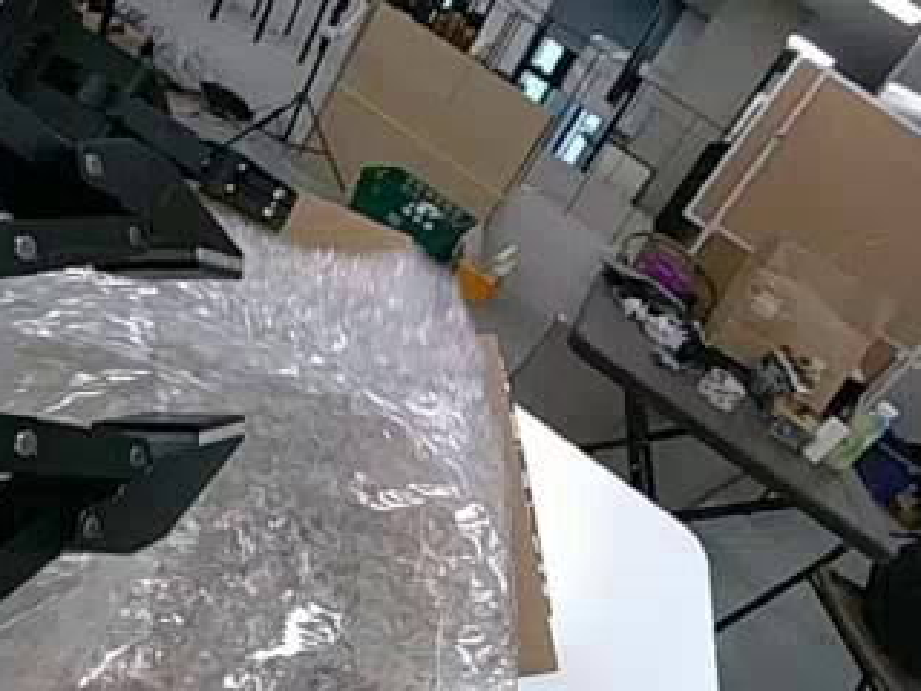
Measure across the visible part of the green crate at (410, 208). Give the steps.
Real size ≈ 59.4 cm
Edge pixels: (360, 177), (458, 238)
Apparent size = √((458 - 360)² + (238 - 177)²) = 115 px
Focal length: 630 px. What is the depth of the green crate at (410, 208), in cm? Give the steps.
Distance from the camera = focal length × real size / apparent size = 630 × 59.4 / 115 = 325.4 cm
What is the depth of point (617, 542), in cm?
58.3
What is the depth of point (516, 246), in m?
3.48
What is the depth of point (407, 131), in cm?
339.1
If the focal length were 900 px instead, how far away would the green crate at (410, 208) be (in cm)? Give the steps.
Distance from the camera = focal length × real size / apparent size = 900 × 59.4 / 115 = 464.9 cm
